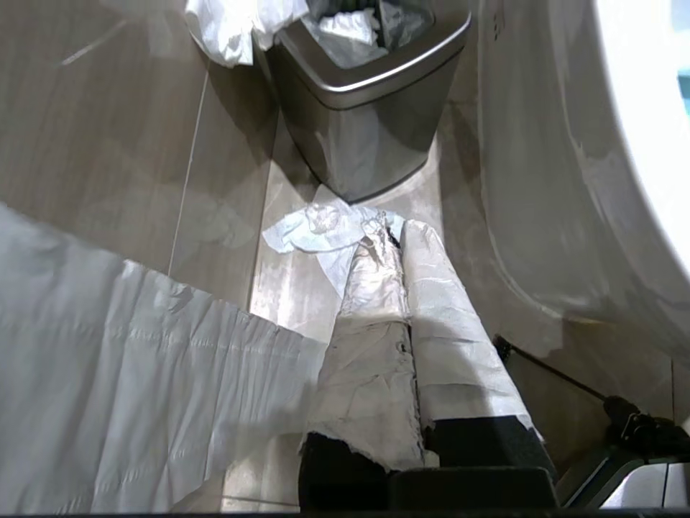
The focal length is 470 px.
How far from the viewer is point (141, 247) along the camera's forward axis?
352mm

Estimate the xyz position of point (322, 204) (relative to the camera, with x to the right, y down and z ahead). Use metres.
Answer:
(-0.033, -0.078, 0.686)

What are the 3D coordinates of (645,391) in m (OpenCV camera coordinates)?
(0.409, 0.180, 0.628)

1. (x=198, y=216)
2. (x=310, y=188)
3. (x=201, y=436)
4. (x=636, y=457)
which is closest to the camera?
(x=201, y=436)

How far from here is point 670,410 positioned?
62.2cm

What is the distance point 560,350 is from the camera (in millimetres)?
642

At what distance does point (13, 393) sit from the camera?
10.6cm

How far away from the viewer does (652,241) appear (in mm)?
269

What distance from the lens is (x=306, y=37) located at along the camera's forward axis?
1.422 ft

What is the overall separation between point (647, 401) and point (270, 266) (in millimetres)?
551

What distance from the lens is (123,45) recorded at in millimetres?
305

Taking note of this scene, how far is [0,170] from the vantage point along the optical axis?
0.703 ft

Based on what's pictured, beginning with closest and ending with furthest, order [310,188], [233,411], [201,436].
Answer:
[201,436] → [233,411] → [310,188]

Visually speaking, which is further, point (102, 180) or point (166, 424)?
point (102, 180)

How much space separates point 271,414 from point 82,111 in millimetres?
247

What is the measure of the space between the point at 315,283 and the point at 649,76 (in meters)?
0.473

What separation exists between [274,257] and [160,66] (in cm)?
35.7

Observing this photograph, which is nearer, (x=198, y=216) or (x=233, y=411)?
(x=233, y=411)

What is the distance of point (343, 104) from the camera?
0.432 m

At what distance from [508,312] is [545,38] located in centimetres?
36.5

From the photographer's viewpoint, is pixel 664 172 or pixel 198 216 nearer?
pixel 664 172

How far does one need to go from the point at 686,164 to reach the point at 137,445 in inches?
12.16

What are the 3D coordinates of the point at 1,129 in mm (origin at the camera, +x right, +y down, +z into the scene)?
(-155, -58, 213)
